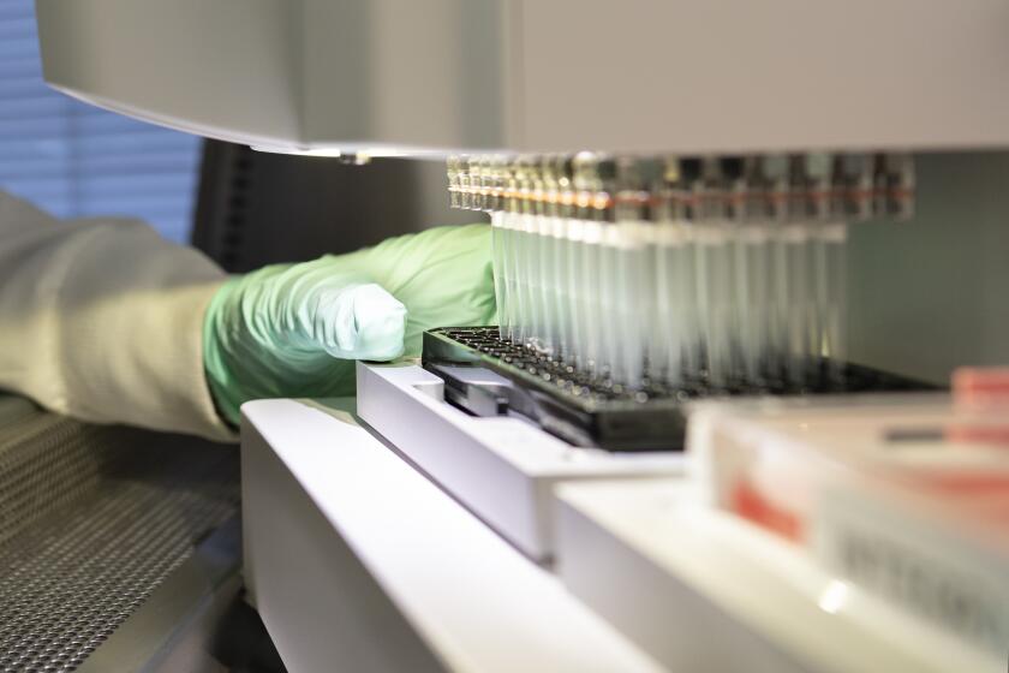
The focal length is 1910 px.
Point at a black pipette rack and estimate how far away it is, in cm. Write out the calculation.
Position in the image: (599, 395)
Edge pixels: (423, 363), (935, 388)
Span in the image = sqrt((935 - 423)^2 + (388 - 363)^2) = 513 px
Actual span: about 12.9 cm
Depth = focal length * actual span / span in the image = 1910 * 12.9 / 513 = 48.0 cm
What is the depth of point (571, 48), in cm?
42.9
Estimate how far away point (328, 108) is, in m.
0.48
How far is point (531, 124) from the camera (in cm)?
43.0
